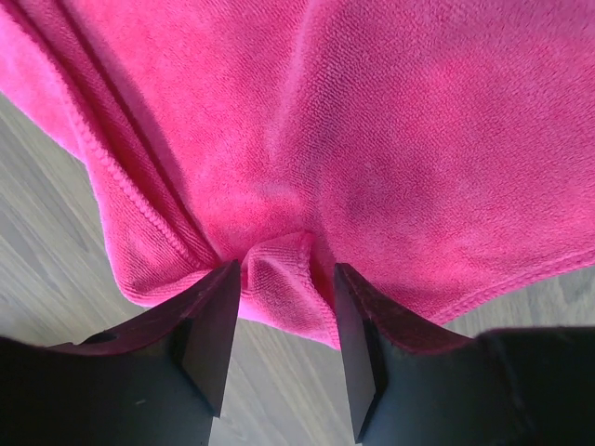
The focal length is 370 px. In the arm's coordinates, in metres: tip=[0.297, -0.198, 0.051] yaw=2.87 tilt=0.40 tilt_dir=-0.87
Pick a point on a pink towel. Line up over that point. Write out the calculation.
Pink towel: at (407, 141)
Going straight down, the gripper lands at: (311, 219)
Offset right in the image: about 0.037 m
Offset up in the image: about 0.046 m
Image right, in the arm's axes = (cos(yaw), sin(yaw)) = (cos(2.87), sin(2.87)) = (-0.963, 0.268)
Image up, in the arm's axes = (-sin(yaw), cos(yaw)) = (-0.268, -0.963)
Move = offset right * image right + offset up * image up = 0.037 * (-0.963, 0.268) + 0.046 * (-0.268, -0.963) = (-0.048, -0.034) m
Target = tip + move = (0.297, -0.198) + (-0.048, -0.034) = (0.249, -0.232) m
Length of the move = sqrt((-0.048)^2 + (-0.034)^2) = 0.059 m
Lined up to begin with (within 0.02 m)? 0.059 >= 0.02, so no
